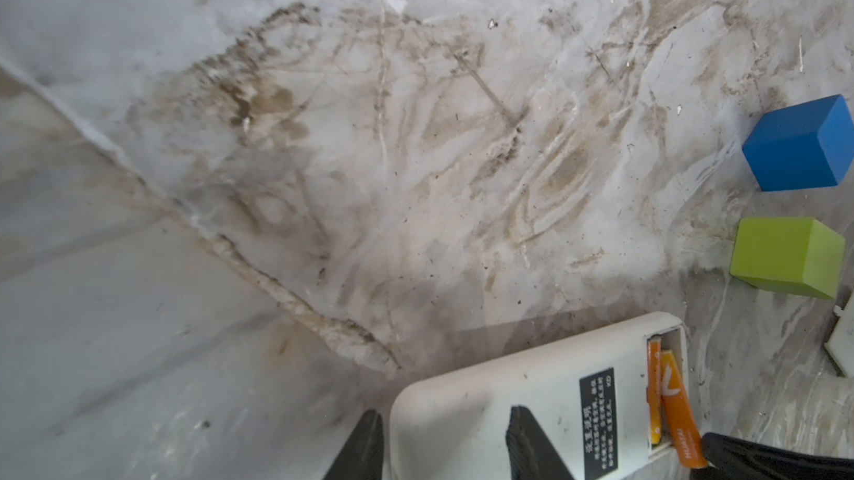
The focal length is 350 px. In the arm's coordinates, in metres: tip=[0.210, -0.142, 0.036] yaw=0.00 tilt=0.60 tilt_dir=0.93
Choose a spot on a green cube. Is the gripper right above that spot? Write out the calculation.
Green cube: pixel (787, 251)
Going straight down, the gripper lands at: (430, 419)
Gap right in the picture ≈ 0.176 m
Gap up in the picture ≈ 0.042 m
Picture right, in the arm's axes = (cos(yaw), sin(yaw)) = (cos(0.00), sin(0.00)) = (1.000, 0.000)
Picture up, in the arm's axes = (-sin(yaw), cos(yaw)) = (0.000, 1.000)
Move = gap right * picture right + gap up * picture up = 0.176 * (1.000, 0.000) + 0.042 * (0.000, 1.000) = (0.176, 0.042) m
Target = tip + move = (0.210, -0.142) + (0.176, 0.042) = (0.386, -0.100) m
Length of the move = sqrt(0.176^2 + 0.042^2) = 0.181 m
Lined up (within 0.02 m)? 0.181 >= 0.02, so no
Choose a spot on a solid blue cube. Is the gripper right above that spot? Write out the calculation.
Solid blue cube: pixel (801, 147)
Going straight down, the gripper lands at: (430, 419)
Gap right in the picture ≈ 0.184 m
Gap up in the picture ≈ 0.088 m
Picture right, in the arm's axes = (cos(yaw), sin(yaw)) = (cos(0.00), sin(0.00)) = (1.000, 0.000)
Picture up, in the arm's axes = (-sin(yaw), cos(yaw)) = (0.000, 1.000)
Move = gap right * picture right + gap up * picture up = 0.184 * (1.000, 0.000) + 0.088 * (0.000, 1.000) = (0.184, 0.088) m
Target = tip + move = (0.210, -0.142) + (0.184, 0.088) = (0.394, -0.054) m
Length of the move = sqrt(0.184^2 + 0.088^2) = 0.204 m
Lined up (within 0.02 m)? 0.204 >= 0.02, so no
